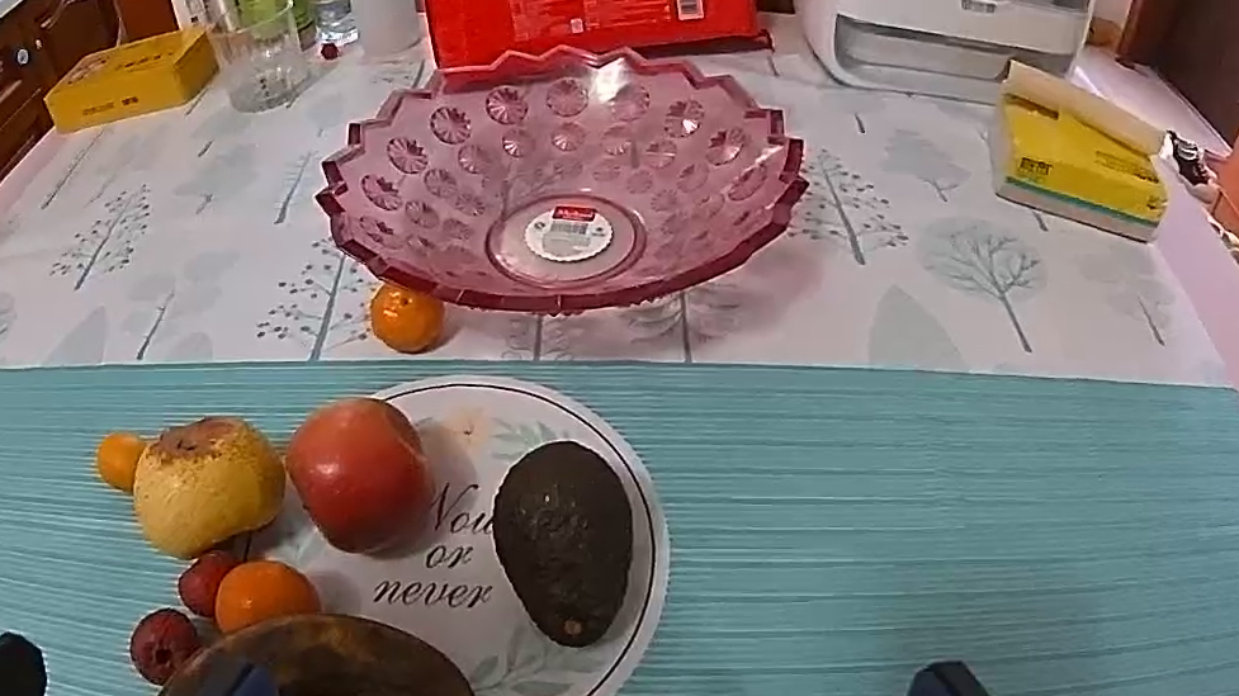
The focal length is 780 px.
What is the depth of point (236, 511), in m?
0.31
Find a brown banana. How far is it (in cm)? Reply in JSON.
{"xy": [350, 670], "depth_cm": 27.3}
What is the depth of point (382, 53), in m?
0.66
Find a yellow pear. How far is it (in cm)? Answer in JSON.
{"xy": [207, 486], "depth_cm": 30.2}
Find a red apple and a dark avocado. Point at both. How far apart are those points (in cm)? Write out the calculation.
Red apple: at (359, 473), depth ≈ 30.7 cm
Dark avocado: at (566, 543), depth ≈ 29.5 cm
Gap across the image ≈ 8.9 cm
Depth gap = 30.7 − 29.5 = 1.2 cm
Distance = √(gap across the image² + depth gap²) = √(8.9² + 1.2²) = 9.0 cm
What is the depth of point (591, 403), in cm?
39.5
